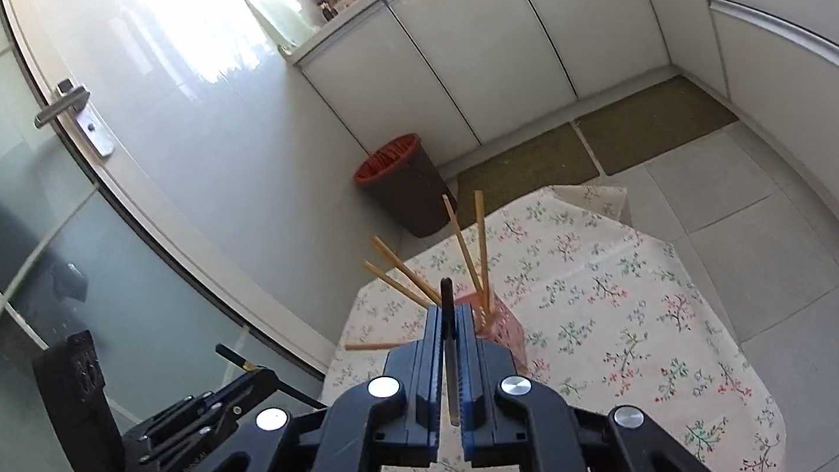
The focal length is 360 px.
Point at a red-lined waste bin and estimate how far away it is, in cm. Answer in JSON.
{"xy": [398, 176], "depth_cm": 109.8}
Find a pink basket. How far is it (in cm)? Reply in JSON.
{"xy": [506, 331], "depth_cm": 42.3}
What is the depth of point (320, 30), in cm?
102.1
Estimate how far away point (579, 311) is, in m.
0.449
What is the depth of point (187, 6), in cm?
69.7
